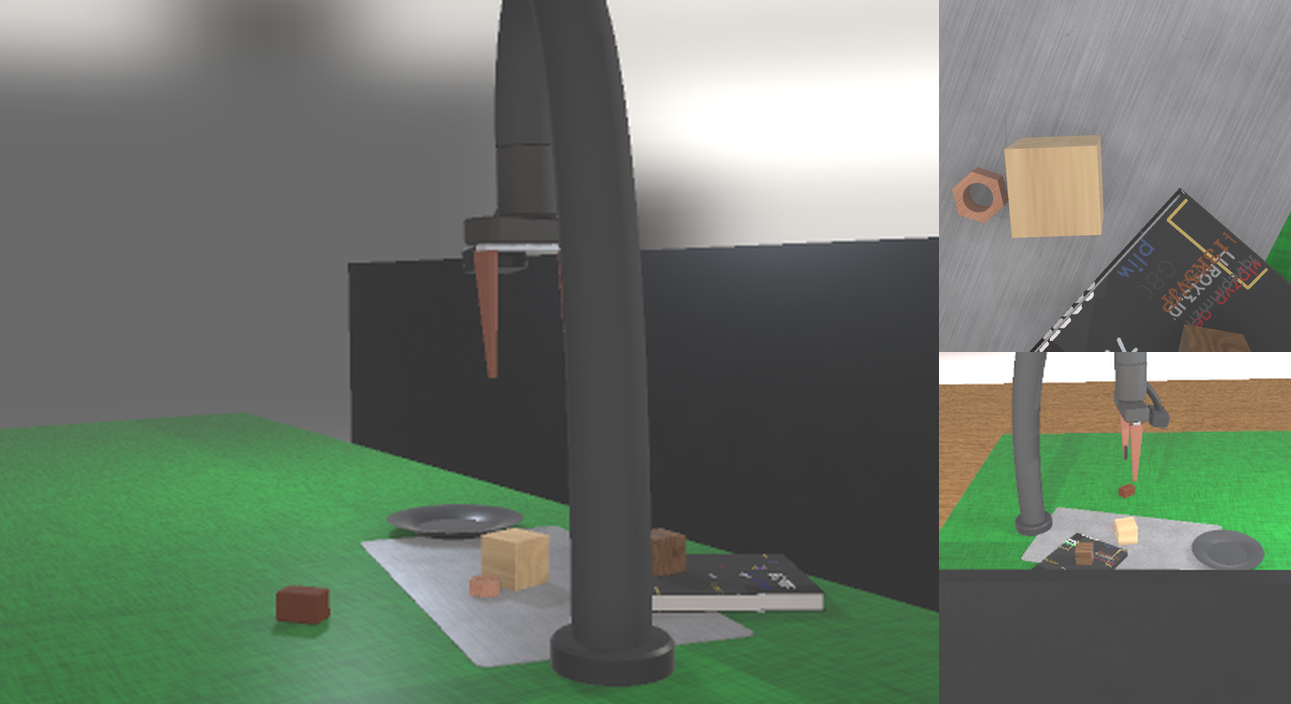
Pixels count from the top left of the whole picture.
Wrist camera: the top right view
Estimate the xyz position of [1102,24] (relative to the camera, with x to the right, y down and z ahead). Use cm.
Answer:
(-0.7, -8.1, 27.6)

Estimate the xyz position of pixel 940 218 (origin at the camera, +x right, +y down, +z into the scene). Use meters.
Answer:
(-0.101, 0.025, 0.298)

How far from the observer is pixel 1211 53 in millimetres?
278

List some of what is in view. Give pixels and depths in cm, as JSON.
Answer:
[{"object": "nut", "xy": [970, 205], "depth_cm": 28.8}, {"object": "cube", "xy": [1055, 186], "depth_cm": 24.8}]

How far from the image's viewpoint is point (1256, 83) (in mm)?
281

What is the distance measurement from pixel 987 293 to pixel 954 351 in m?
0.044

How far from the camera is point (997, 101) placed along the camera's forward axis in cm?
28.4

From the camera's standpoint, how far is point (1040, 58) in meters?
0.280

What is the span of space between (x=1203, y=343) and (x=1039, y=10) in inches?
7.77

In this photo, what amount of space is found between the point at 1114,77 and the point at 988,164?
8.6 centimetres

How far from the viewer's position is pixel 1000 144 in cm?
28.9

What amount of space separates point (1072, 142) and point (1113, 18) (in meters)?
0.072

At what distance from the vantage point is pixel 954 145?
11.39 inches

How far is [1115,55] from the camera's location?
27.9cm

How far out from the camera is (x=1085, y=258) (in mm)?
302
